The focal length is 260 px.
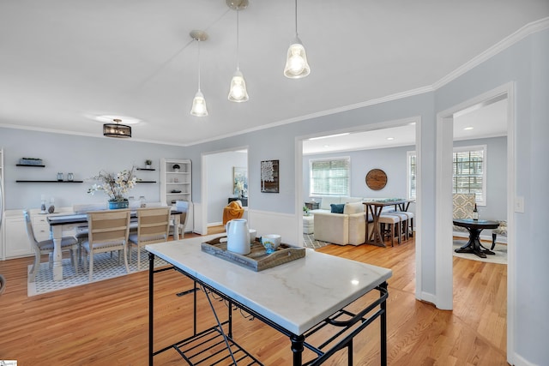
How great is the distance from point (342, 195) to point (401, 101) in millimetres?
5666

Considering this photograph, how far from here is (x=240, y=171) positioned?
8.48 m

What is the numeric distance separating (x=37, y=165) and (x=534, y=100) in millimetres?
6782

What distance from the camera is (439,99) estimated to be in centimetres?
269

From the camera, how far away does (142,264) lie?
4.15 metres

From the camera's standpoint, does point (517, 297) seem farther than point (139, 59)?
No

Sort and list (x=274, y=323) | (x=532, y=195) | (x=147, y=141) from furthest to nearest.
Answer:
(x=147, y=141), (x=532, y=195), (x=274, y=323)

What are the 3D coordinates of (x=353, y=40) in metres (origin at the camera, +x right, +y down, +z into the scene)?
(0.58, -1.03, 1.92)

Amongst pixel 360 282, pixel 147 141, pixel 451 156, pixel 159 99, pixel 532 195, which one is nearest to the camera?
pixel 360 282

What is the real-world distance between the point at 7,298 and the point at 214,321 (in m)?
2.45

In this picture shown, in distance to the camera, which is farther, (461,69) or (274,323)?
(461,69)

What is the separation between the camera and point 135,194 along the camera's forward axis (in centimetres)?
612

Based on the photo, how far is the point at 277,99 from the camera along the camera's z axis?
3285 millimetres

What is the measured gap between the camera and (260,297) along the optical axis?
40.8 inches

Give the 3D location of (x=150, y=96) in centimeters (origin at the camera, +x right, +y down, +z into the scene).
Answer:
(-147, -102, 313)

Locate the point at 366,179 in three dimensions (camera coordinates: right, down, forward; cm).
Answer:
(274, -10, 787)

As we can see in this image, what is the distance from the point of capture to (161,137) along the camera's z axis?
236 inches

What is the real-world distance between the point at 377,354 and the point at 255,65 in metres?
2.56

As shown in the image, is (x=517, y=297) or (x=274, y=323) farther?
(x=517, y=297)

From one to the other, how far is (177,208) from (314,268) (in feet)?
13.4

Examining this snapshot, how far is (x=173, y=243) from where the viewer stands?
1971 mm

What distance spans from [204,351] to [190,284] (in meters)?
1.49

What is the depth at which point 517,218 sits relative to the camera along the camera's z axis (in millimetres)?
1848
